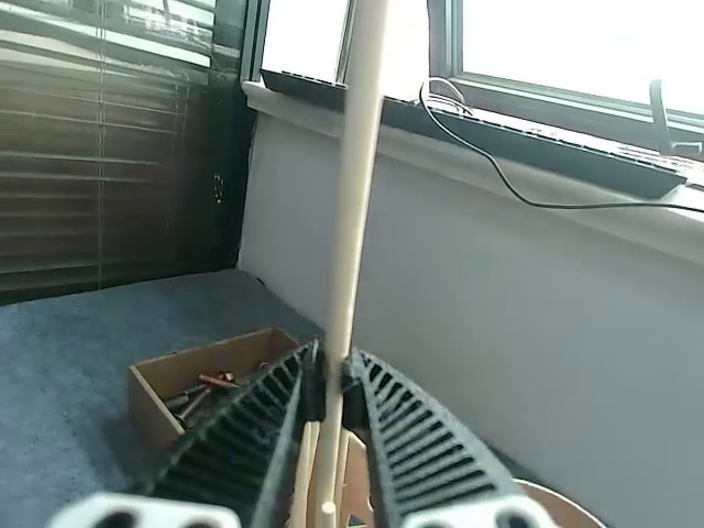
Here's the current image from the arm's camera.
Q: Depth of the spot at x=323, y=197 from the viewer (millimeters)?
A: 604 mm
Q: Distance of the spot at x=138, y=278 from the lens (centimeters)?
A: 67.7 cm
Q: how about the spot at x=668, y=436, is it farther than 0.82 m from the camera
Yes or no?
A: No
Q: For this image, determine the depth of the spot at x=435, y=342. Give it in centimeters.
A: 52.3 cm
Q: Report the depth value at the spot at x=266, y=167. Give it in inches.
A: 26.4 in
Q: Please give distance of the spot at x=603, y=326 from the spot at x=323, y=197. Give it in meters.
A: 0.342 m
